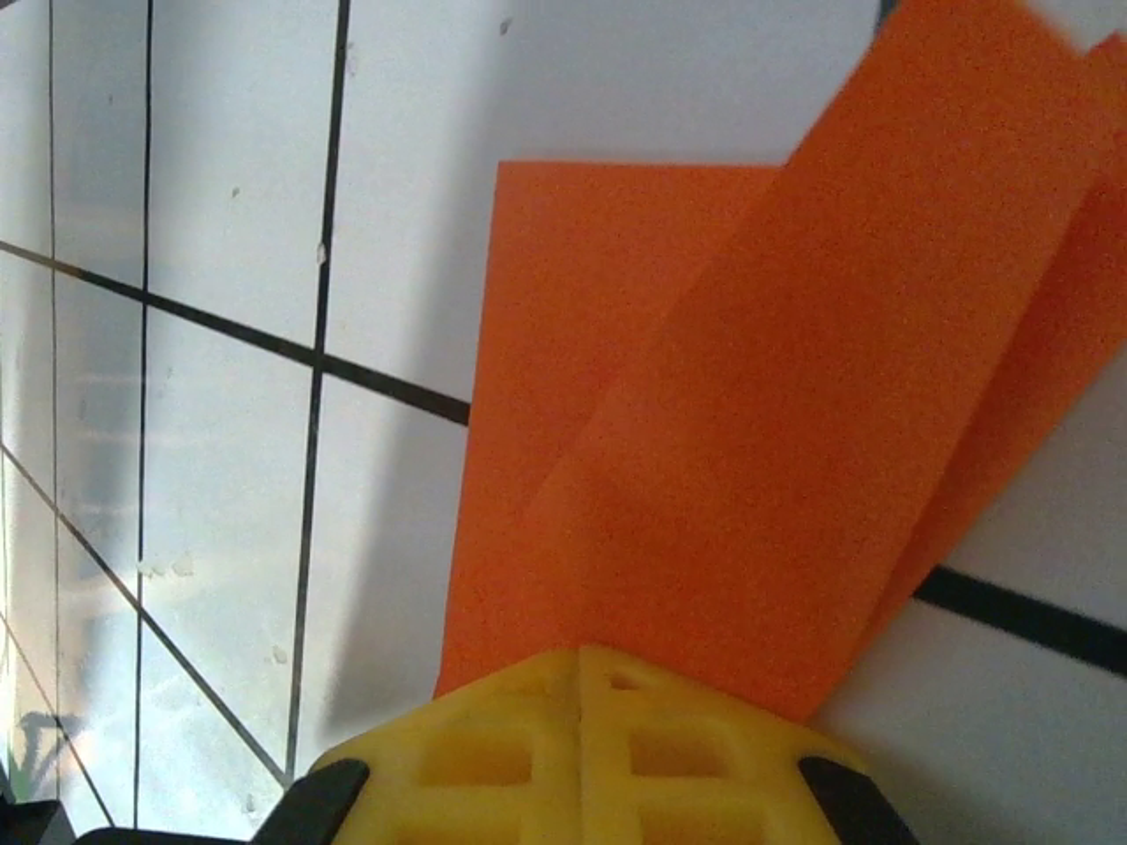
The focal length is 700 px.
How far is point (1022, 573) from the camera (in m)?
0.062
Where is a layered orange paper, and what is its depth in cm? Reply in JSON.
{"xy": [765, 382], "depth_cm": 6.8}
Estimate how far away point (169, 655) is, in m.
0.208
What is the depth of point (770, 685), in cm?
7.4
